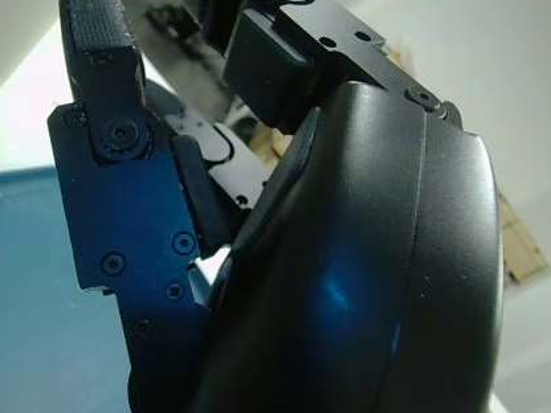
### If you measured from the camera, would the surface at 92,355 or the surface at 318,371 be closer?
Going with the surface at 318,371.

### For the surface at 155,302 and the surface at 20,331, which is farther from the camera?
The surface at 20,331, I'd say.

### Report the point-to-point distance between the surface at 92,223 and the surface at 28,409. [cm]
That's roughly 12.7 cm.

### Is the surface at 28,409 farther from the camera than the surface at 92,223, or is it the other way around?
The surface at 28,409 is the farther one.

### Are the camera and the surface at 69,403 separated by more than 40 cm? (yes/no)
No

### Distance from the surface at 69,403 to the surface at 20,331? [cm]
Straight line: 3.7 cm.

